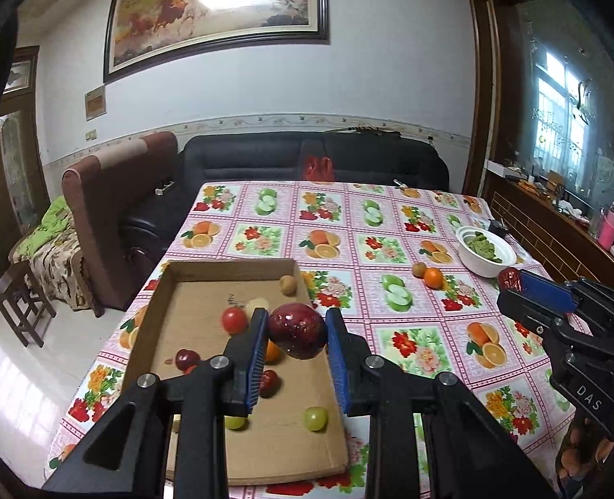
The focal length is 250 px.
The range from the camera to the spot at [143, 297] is 32.4 cm.
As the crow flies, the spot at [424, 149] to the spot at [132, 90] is 232.8 cm.
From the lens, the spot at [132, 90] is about 133.9 cm away.
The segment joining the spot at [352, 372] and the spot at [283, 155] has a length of 152.6 cm.
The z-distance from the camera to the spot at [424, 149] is 147.3 cm.
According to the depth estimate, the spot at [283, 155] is 145.9 cm from the camera.
